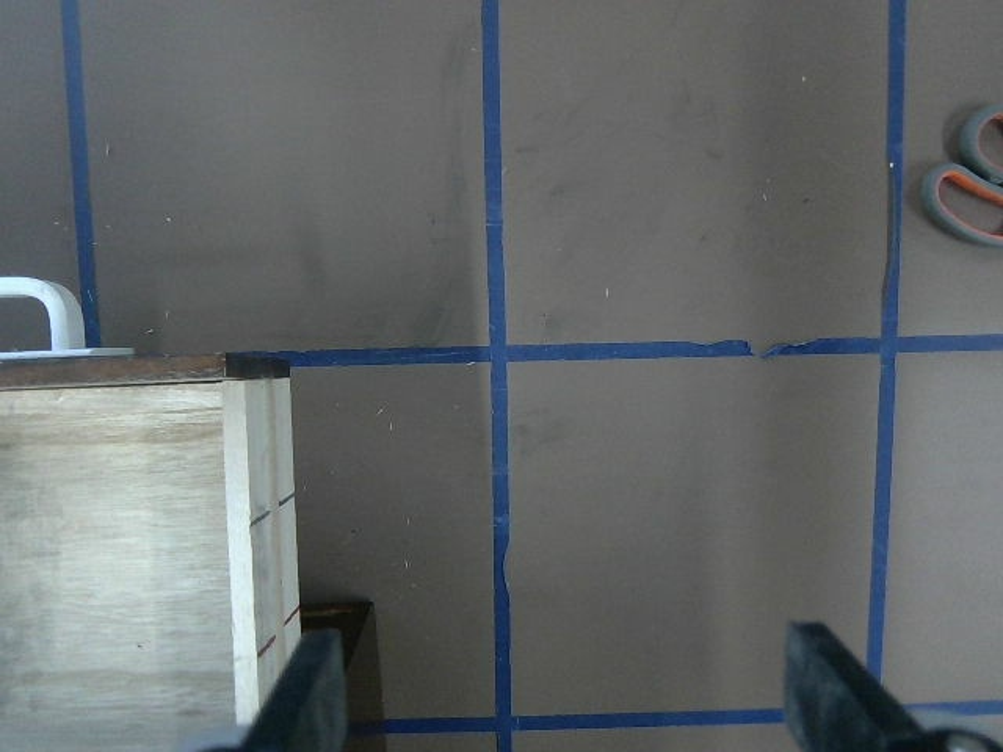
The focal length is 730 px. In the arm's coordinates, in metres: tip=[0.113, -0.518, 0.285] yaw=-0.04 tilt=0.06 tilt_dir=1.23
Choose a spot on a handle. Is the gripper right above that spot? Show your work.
Handle: pixel (54, 296)
Where the gripper would land: (521, 449)
Offset right in the image ~ -0.192 m
Offset up in the image ~ 0.087 m
Image right, in the arm's axes = (cos(yaw), sin(yaw)) = (cos(-0.04), sin(-0.04)) = (0.999, -0.040)
Image up, in the arm's axes = (-sin(yaw), cos(yaw)) = (0.040, 0.999)
Move = offset right * image right + offset up * image up = -0.192 * (0.999, -0.040) + 0.087 * (0.040, 0.999) = (-0.188, 0.095) m
Goal = tip + move = (0.113, -0.518) + (-0.188, 0.095) = (-0.075, -0.423) m
Distance to move = sqrt((-0.188)**2 + 0.095**2) = 0.211 m
Lined up (within 0.02 m)? 0.211 >= 0.02, so no
